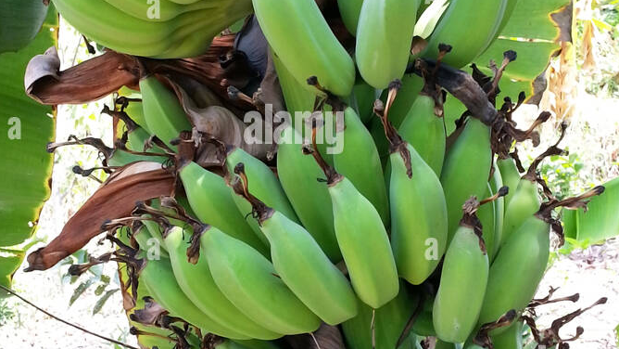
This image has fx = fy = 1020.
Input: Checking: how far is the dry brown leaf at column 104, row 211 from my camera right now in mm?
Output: about 774 mm
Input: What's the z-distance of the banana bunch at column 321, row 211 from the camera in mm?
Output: about 746 mm
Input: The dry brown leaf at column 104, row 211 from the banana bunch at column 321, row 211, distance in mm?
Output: about 165 mm
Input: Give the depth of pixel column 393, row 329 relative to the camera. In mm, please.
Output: about 773 mm
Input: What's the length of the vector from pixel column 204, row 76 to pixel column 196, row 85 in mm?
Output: about 10 mm
